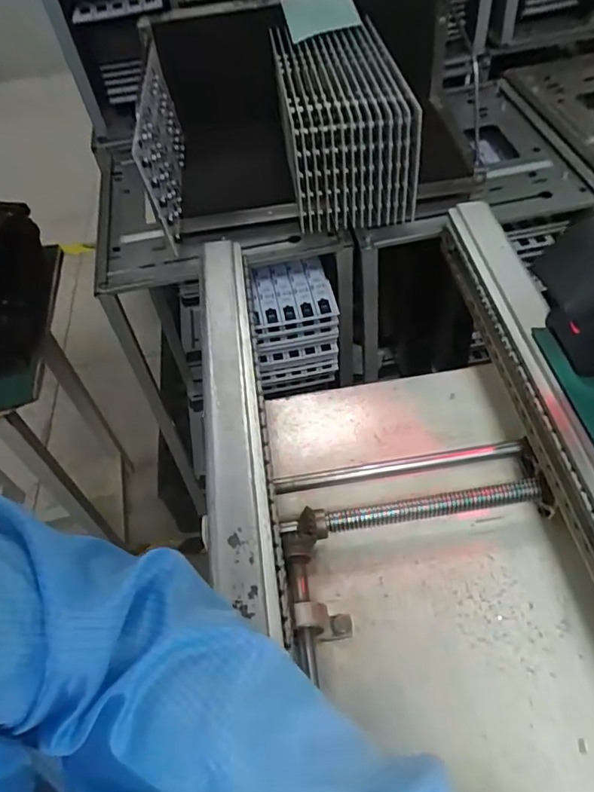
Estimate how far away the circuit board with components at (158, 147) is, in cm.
67.4
